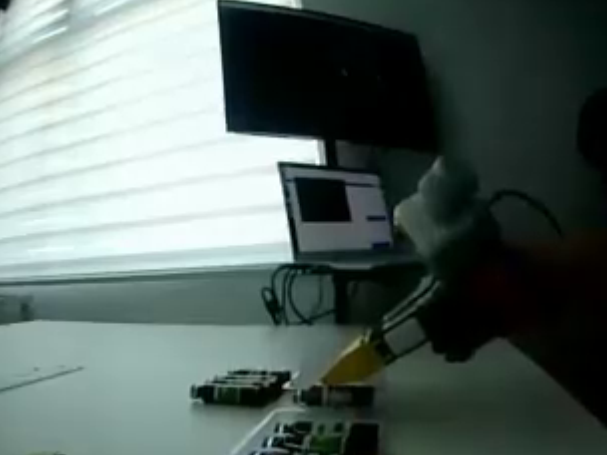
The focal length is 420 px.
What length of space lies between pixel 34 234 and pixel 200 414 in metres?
1.75

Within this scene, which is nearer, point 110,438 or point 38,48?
point 110,438

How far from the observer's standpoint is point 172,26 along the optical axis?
1.62m

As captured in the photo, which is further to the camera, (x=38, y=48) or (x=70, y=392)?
(x=38, y=48)

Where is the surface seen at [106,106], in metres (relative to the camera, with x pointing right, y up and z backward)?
(-0.824, 0.558, -1.661)

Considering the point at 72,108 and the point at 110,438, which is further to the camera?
the point at 72,108

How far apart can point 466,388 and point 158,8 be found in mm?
1877

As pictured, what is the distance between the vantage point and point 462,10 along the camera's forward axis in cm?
130.3

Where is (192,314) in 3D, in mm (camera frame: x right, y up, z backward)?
(-398, -313, -1468)

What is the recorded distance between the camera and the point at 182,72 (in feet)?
5.21

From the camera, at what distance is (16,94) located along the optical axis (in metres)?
1.82

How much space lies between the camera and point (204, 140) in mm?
1537

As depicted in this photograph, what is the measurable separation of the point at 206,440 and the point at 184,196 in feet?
4.33

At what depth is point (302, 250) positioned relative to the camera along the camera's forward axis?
1.02 meters

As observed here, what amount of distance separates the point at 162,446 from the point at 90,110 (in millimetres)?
1773

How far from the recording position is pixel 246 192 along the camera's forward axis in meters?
1.48

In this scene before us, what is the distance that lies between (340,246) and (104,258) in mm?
1021

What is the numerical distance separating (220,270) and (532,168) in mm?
1122

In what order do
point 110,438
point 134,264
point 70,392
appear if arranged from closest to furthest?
1. point 110,438
2. point 70,392
3. point 134,264

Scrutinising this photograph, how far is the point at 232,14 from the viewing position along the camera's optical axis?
1134mm

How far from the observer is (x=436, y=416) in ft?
1.08

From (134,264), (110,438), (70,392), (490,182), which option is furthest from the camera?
(134,264)

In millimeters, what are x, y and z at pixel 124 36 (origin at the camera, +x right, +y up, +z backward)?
(-753, 908, -1682)
